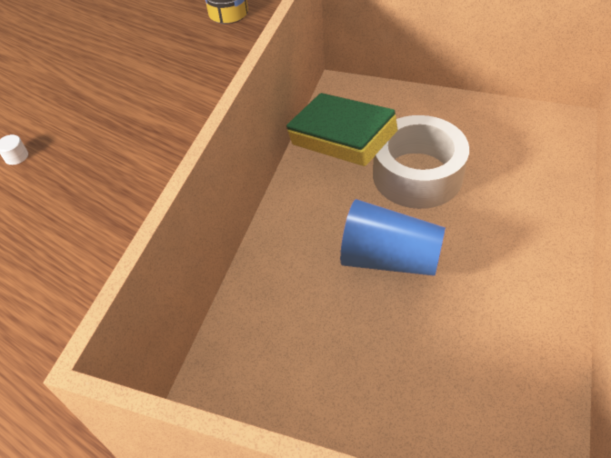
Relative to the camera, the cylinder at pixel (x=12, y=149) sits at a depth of 749 mm.
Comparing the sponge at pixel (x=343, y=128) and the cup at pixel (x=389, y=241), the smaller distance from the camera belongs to the cup.
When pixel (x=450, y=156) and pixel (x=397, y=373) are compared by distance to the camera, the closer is pixel (x=397, y=373).
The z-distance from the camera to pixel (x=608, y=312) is 528 mm.
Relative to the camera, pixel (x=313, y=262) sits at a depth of 637 mm.
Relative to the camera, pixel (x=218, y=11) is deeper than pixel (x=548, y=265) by 311 mm.
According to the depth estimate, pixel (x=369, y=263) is 590 mm from the camera.
